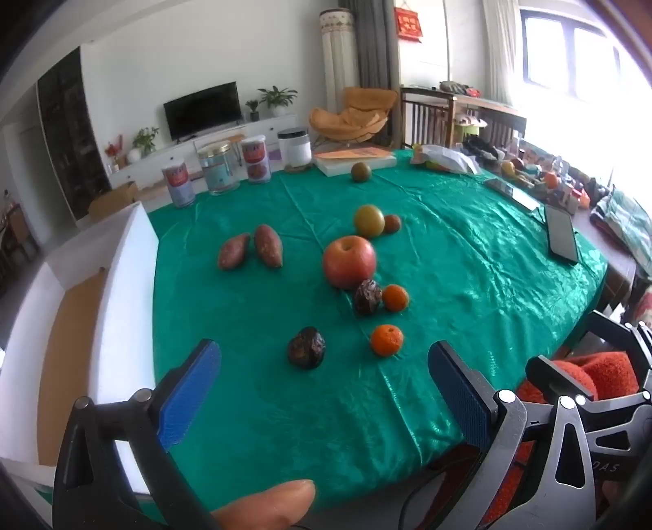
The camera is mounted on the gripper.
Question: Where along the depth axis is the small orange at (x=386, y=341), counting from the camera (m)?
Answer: Maybe 0.234 meters.

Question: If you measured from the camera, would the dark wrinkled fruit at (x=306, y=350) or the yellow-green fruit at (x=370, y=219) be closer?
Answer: That would be the dark wrinkled fruit.

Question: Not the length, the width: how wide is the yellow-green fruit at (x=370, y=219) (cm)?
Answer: Somewhere near 4.7 centimeters.

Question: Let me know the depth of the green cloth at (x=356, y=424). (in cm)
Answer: It's about 19.6 centimeters away.

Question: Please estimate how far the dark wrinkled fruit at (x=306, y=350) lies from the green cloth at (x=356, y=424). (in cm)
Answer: It comes to 8.6 centimeters.

